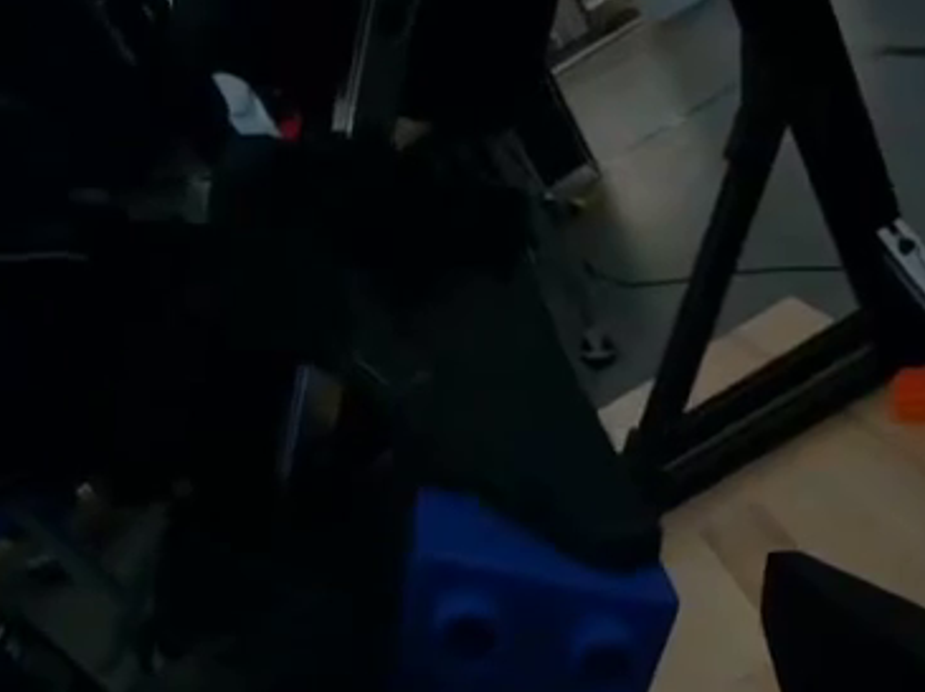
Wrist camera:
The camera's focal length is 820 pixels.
the blue block @ (515, 657) fingertip range = 19 mm
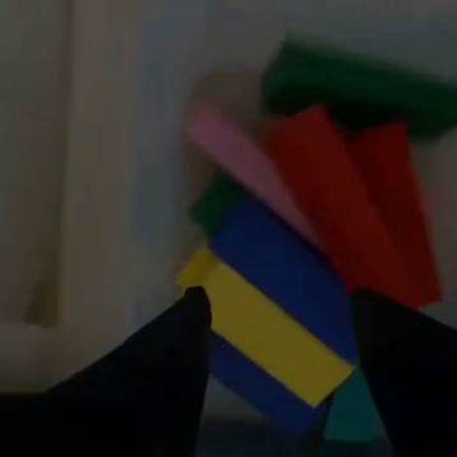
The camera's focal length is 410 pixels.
the yellow bar @ (264, 331) fingertip range = 57 mm
